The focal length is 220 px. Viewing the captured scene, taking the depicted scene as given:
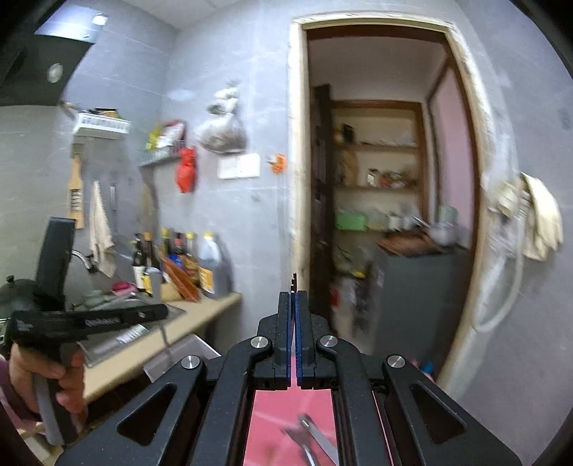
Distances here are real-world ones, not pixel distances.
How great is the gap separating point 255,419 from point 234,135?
827 millimetres

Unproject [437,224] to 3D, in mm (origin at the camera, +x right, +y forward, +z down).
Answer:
(868, 1065, -98)

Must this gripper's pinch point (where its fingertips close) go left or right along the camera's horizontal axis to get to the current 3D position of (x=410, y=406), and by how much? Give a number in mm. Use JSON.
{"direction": "right", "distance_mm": 33}

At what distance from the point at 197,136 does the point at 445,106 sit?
158.1 cm

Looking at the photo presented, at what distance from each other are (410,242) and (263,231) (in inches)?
33.73

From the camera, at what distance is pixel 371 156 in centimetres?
187.4

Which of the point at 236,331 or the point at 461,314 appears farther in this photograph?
the point at 236,331

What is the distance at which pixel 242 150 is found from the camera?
77.4cm

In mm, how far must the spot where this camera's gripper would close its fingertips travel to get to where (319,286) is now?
1521

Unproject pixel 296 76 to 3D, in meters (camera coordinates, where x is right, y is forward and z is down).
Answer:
(0.034, 0.669, -0.628)

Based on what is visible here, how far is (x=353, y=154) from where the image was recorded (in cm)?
190.6

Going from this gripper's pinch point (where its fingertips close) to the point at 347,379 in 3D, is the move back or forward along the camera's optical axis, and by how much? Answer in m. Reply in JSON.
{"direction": "back", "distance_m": 0.072}

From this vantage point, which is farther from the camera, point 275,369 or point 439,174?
point 439,174

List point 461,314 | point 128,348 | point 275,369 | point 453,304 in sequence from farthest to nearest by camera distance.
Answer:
point 453,304 → point 461,314 → point 128,348 → point 275,369

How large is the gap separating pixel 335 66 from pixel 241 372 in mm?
2351

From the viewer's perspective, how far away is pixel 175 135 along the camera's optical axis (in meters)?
0.803

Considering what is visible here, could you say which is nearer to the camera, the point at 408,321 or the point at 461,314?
the point at 461,314

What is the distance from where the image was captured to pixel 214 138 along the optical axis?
0.709 m

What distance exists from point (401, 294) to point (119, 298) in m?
1.354

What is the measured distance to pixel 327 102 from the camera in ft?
4.547

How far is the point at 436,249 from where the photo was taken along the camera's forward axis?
99.1 centimetres

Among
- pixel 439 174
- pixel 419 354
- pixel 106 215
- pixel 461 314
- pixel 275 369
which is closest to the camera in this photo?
pixel 275 369

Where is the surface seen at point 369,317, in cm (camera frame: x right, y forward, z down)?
(58.3, 144.4, 54.2)

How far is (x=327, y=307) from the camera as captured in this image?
162.4cm

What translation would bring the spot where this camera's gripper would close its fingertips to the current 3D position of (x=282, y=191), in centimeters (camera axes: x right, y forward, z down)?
(-2.2, 62.8, -21.3)

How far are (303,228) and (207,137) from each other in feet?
1.637

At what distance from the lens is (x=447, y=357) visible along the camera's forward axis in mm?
677
